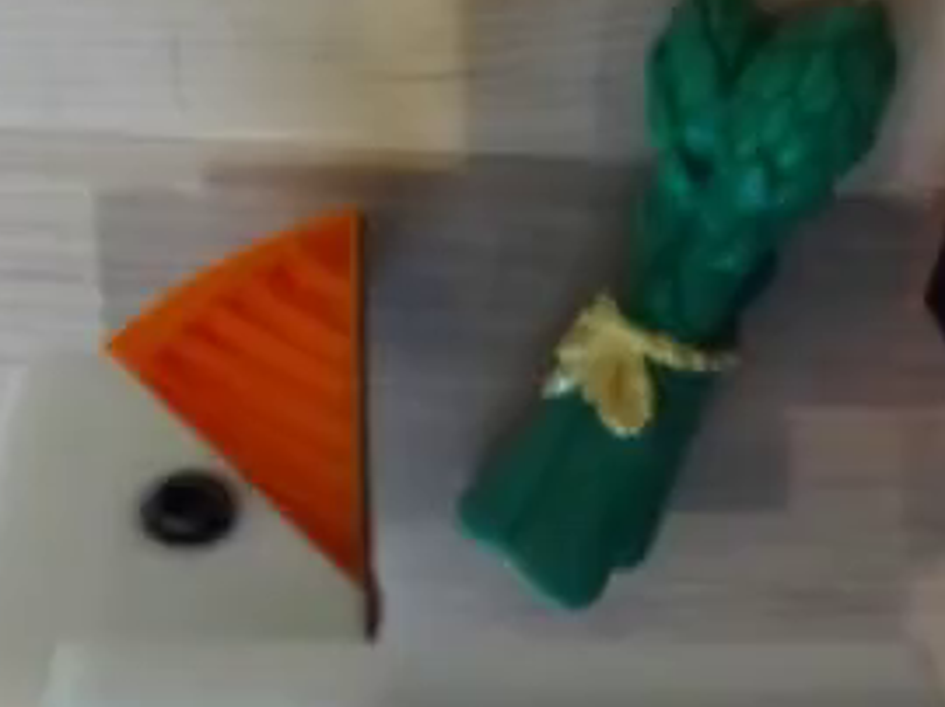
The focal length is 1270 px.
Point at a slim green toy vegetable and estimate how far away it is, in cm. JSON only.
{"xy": [771, 85], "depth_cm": 16.6}
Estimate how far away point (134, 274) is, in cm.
20.7
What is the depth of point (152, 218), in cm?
20.4
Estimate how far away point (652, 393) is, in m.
0.186
